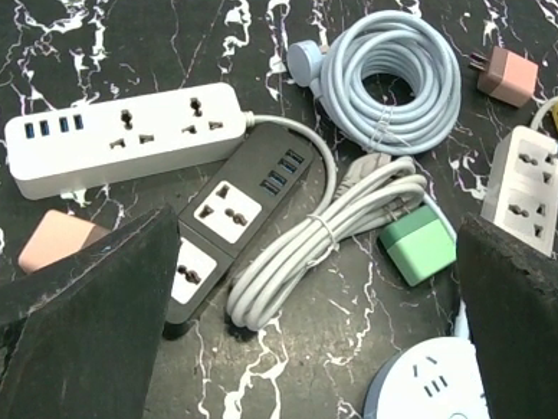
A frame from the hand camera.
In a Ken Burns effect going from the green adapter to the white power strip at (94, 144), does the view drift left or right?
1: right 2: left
2

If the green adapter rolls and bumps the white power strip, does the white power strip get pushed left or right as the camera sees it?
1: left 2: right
1

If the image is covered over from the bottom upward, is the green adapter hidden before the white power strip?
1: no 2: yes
2

